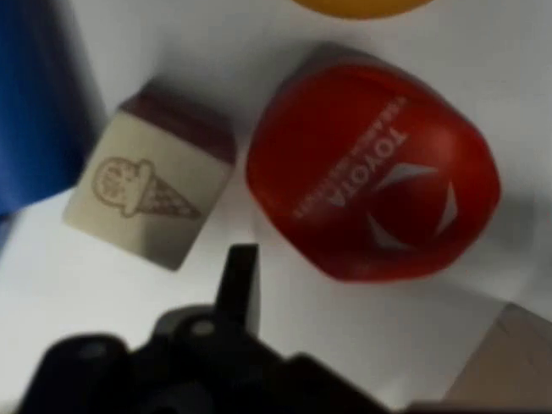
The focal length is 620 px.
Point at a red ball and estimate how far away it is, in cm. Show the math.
Pixel: (372, 175)
Endpoints: (277, 96), (462, 253)
Size in the image = sqrt((462 - 277)^2 + (253 - 96)^2) = 243 px
Physical size ≈ 6.2 cm
Distance = focal length * physical size / size in the image = 620 * 6.2 / 243 = 15.8 cm
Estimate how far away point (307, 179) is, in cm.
15.2
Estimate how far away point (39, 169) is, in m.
0.15
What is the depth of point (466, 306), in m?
0.20
